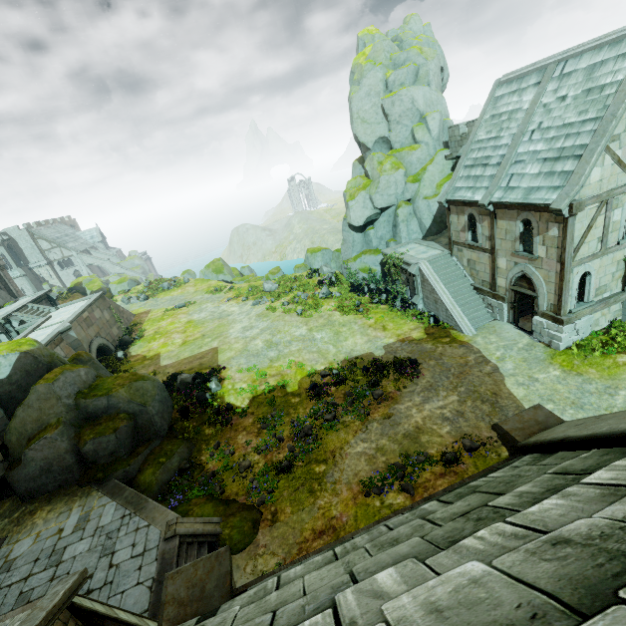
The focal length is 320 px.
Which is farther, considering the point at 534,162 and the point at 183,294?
the point at 183,294

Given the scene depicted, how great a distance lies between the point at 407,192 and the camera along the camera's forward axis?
27.2 m

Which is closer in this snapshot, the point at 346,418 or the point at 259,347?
the point at 346,418

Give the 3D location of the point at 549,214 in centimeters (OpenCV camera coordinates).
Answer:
(1113, -461, 1498)

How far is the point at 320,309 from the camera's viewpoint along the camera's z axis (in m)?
26.7

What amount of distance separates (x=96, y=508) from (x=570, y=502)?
18059 mm

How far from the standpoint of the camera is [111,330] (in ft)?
101

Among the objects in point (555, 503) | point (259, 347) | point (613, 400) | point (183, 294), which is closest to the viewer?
point (555, 503)

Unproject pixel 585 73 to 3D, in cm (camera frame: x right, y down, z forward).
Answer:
(1240, -1090, 1449)

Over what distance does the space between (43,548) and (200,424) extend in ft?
25.3

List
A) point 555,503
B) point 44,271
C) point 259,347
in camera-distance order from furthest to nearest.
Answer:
1. point 44,271
2. point 259,347
3. point 555,503

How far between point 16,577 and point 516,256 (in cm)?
2676

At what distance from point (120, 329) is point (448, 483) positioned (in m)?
32.8

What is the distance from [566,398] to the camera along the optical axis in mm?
14165

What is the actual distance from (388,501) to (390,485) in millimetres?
800

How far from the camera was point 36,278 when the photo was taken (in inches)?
2517

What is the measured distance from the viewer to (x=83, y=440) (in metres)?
15.7

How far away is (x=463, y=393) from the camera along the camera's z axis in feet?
52.5

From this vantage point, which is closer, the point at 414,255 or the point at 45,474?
the point at 45,474

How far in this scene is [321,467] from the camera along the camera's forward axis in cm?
1433

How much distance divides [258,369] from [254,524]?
389 inches

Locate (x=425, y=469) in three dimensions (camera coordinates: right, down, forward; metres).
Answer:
(4.51, 6.27, 12.81)

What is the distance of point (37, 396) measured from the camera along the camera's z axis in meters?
15.6
